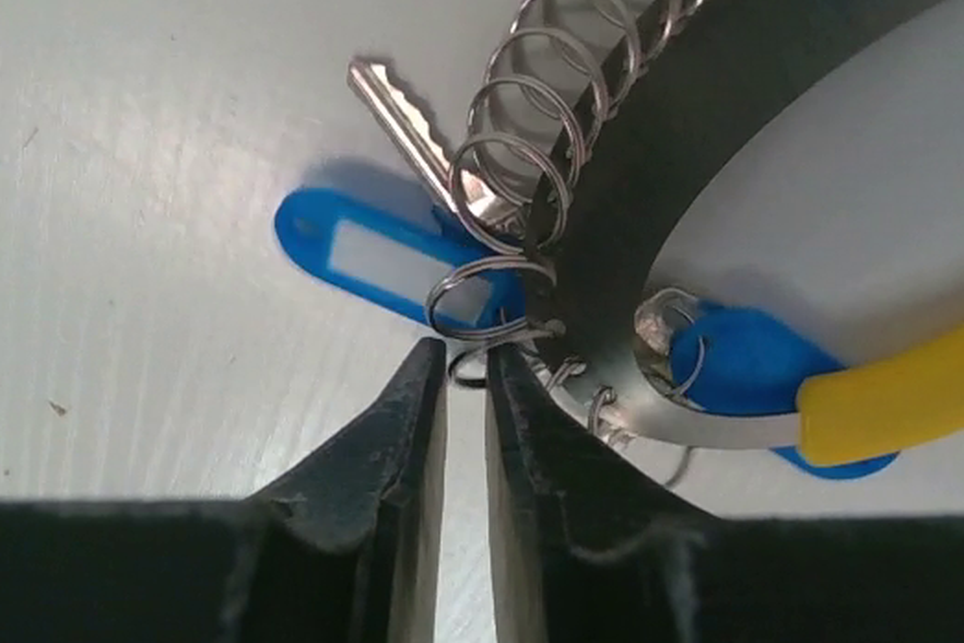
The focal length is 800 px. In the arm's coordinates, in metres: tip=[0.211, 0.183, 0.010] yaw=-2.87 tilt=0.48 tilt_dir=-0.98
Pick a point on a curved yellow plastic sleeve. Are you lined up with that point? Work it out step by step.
Curved yellow plastic sleeve: pixel (881, 408)
Going straight down, the gripper lands at: (464, 347)
Offset right in the picture: about 0.075 m
Offset up in the picture: about -0.003 m
Picture right, in the arm's axes = (cos(yaw), sin(yaw)) = (cos(-2.87), sin(-2.87)) = (-0.963, -0.268)
Picture up, in the arm's axes = (-sin(yaw), cos(yaw)) = (0.268, -0.963)
Move = offset right * picture right + offset up * picture up = 0.075 * (-0.963, -0.268) + (-0.003) * (0.268, -0.963) = (-0.073, -0.017) m
New position = tip + move = (0.211, 0.183) + (-0.073, -0.017) = (0.138, 0.166) m
Length of the move = sqrt((-0.073)^2 + (-0.017)^2) = 0.075 m
Lined up (within 0.02 m)? 0.075 >= 0.02, so no
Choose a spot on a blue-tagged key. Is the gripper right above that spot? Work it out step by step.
Blue-tagged key: pixel (762, 358)
Going straight down, the gripper lands at: (464, 347)
Offset right in the picture: about 0.054 m
Offset up in the picture: about 0.004 m
Picture right, in the arm's axes = (cos(yaw), sin(yaw)) = (cos(-2.87), sin(-2.87)) = (-0.963, -0.268)
Picture up, in the arm's axes = (-sin(yaw), cos(yaw)) = (0.268, -0.963)
Move = offset right * picture right + offset up * picture up = 0.054 * (-0.963, -0.268) + 0.004 * (0.268, -0.963) = (-0.051, -0.018) m
New position = tip + move = (0.211, 0.183) + (-0.051, -0.018) = (0.160, 0.165) m
Length of the move = sqrt((-0.051)^2 + (-0.018)^2) = 0.054 m
Lined up (within 0.02 m)? 0.054 >= 0.02, so no
